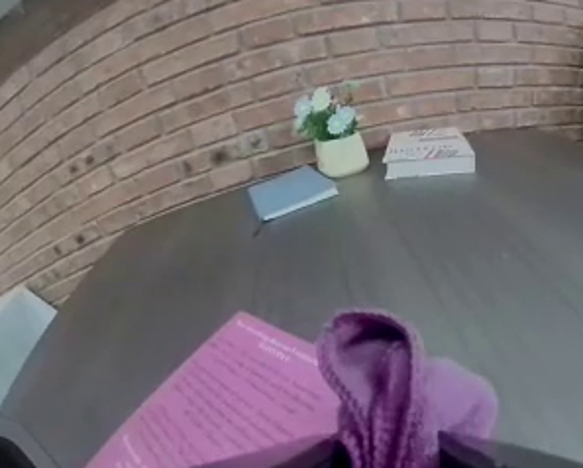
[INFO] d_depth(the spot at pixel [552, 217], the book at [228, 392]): 8.8cm
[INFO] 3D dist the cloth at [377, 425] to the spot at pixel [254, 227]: 47.5cm
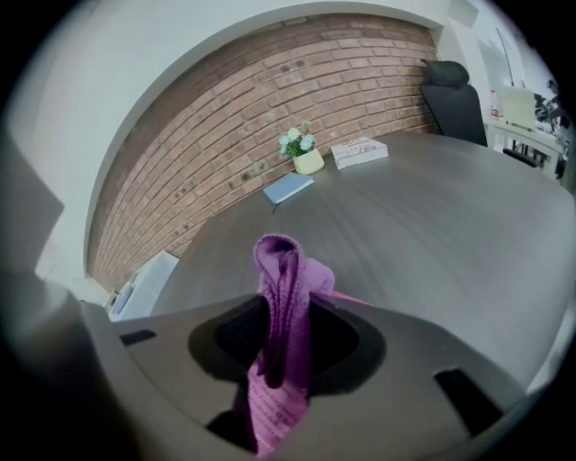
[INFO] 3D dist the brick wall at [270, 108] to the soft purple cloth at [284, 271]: 66.5cm
